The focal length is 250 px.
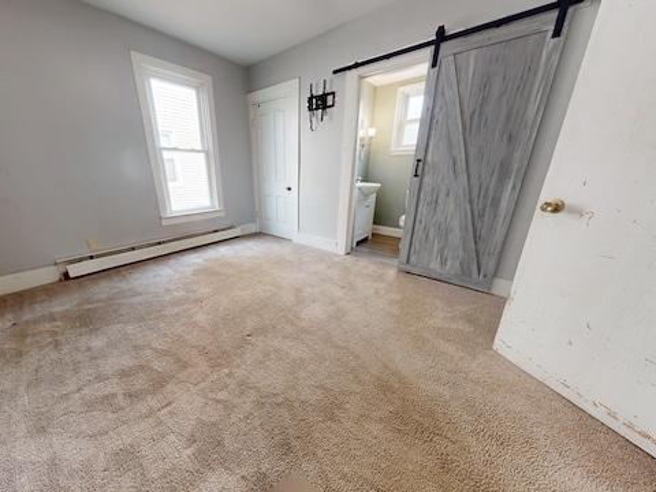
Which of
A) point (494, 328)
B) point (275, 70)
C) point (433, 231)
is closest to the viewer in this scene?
point (494, 328)

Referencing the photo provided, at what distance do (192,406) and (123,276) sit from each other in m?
1.86

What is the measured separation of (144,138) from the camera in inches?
93.4

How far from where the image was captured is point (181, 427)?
95 cm

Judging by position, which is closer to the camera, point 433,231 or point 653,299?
point 653,299

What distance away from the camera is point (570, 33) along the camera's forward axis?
5.97ft

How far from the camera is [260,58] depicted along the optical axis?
3066mm

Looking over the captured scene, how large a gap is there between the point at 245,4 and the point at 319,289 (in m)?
2.57

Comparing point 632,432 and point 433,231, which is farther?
point 433,231

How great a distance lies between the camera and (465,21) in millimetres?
2053

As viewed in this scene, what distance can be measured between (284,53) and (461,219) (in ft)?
9.08

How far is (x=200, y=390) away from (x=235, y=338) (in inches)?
15.6

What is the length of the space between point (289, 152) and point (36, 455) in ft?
10.6

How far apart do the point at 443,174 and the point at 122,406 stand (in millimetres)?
2728

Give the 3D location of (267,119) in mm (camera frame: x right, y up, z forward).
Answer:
(-921, 1761, 3305)

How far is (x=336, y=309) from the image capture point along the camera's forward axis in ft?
6.30

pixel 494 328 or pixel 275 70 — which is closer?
pixel 494 328

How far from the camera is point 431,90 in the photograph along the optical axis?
227cm

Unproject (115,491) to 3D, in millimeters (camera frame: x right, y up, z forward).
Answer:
(-730, -829, 723)

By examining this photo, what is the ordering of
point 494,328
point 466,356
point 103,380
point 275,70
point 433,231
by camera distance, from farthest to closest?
point 275,70 → point 433,231 → point 494,328 → point 466,356 → point 103,380

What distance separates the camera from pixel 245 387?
117 cm

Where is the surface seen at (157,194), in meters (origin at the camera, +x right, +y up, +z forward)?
(-2.04, 0.60, 2.59)

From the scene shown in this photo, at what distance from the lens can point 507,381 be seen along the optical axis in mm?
1413
